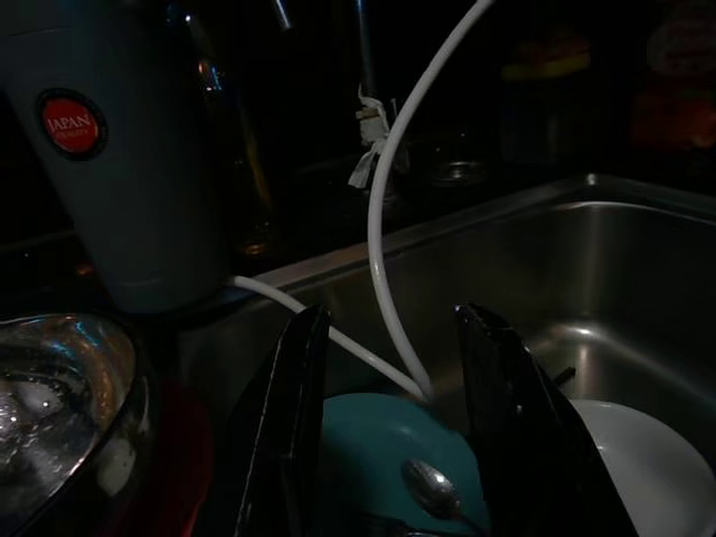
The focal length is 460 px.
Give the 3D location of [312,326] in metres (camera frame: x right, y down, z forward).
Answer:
(-0.010, 0.013, 0.095)

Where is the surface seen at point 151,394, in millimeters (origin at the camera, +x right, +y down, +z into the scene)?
(-80, 50, 177)

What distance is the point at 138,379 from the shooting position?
17.0 centimetres

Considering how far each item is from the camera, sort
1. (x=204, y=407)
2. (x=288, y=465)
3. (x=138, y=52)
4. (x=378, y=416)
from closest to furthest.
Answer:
(x=288, y=465), (x=204, y=407), (x=138, y=52), (x=378, y=416)

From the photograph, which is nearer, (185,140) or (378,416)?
(185,140)

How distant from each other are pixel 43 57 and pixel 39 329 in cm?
18.1

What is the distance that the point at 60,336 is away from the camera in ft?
0.682

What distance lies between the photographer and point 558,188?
53.6cm

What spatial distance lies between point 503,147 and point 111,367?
0.516 m

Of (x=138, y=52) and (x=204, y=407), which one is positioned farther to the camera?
(x=138, y=52)

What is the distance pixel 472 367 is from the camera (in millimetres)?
97

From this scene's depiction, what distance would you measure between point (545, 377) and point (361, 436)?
40.8 centimetres

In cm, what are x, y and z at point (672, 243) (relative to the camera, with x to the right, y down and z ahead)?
(32.2, -2.2, 46.6)

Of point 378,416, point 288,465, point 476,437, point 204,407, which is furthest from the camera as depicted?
point 378,416

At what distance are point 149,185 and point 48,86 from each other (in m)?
0.082

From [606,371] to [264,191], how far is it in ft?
1.401

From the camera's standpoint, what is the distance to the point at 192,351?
0.374m

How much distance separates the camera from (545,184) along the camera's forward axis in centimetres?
53.7

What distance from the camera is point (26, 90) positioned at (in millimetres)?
291

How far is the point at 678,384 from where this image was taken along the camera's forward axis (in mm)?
474

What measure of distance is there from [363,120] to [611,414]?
14.62 inches

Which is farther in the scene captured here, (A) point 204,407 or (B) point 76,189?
(B) point 76,189

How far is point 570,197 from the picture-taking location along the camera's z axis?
0.529 meters
